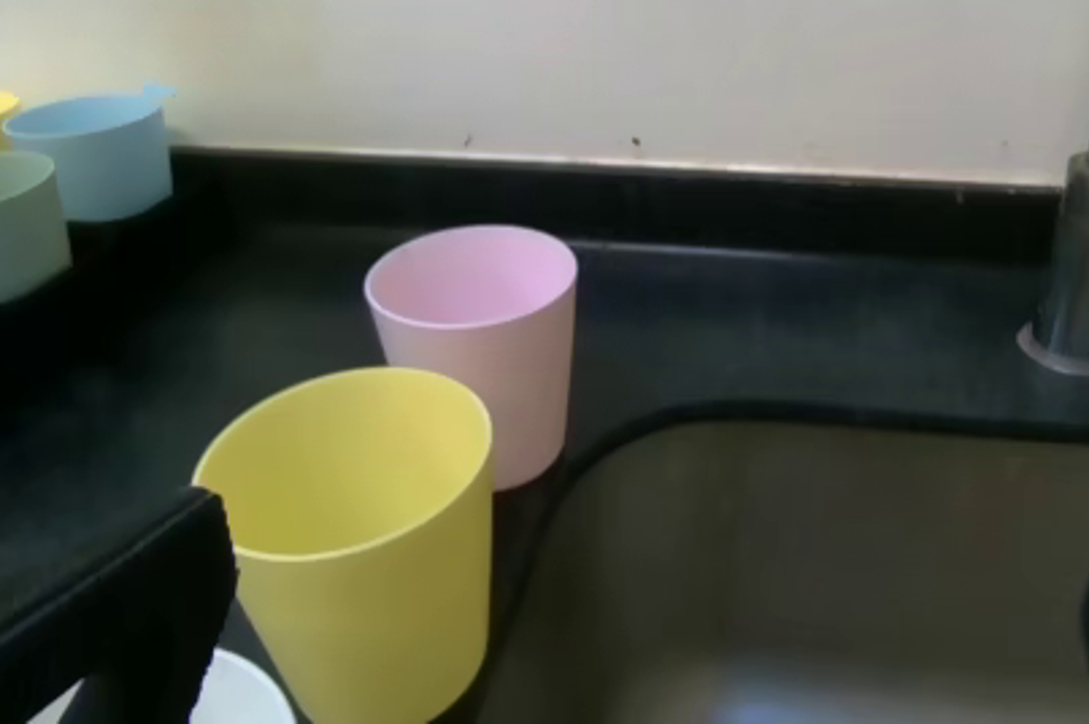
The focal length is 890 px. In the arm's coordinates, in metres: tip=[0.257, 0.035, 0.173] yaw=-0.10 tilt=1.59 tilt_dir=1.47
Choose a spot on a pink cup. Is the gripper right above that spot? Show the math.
Pink cup: at (474, 290)
Going straight down, the gripper lands: below the image
Error right in the image ≈ -0.082 m
Error up in the image ≈ 0.236 m
Image right, in the arm's axes = (cos(yaw), sin(yaw)) = (cos(-0.10), sin(-0.10)) = (0.995, -0.100)
Image up, in the arm's axes = (-sin(yaw), cos(yaw)) = (0.100, 0.995)
Move = error right * image right + error up * image up = -0.082 * (0.995, -0.100) + 0.236 * (0.100, 0.995) = (-0.058, 0.243) m
New position = tip + move = (0.257, 0.035) + (-0.058, 0.243) = (0.199, 0.278) m
Length of the move = sqrt((-0.058)^2 + 0.243^2) = 0.250 m
Lined up (within 0.02 m)? 0.250 >= 0.02, so no
